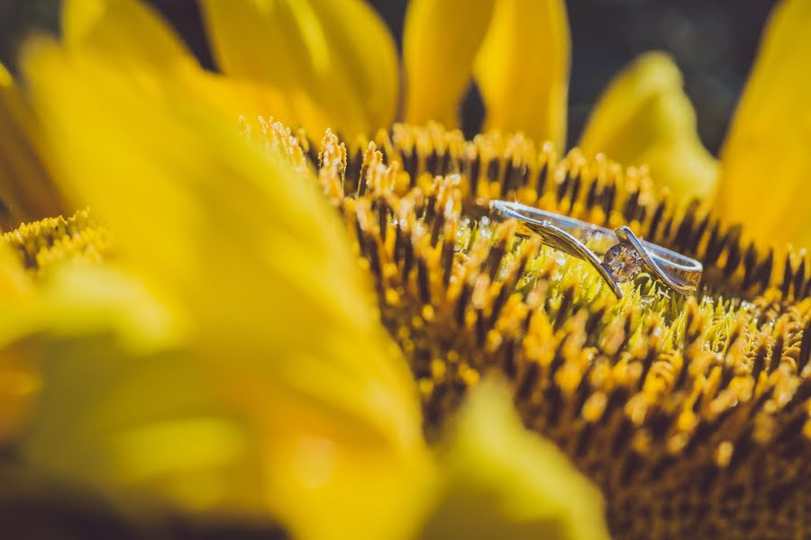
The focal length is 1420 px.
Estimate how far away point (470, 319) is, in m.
0.106
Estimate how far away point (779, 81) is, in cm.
14.8
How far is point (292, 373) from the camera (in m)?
0.082
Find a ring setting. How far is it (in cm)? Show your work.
Position in the image: (605, 245)
Edges: (490, 207), (699, 281)
Size in the image = √((699 − 490)² + (281 − 207)²) = 222 px
Actual size ≈ 2.0 cm
Distance = focal length × actual size ÷ size in the image = 1420 × 2.0 ÷ 222 = 12.8 cm
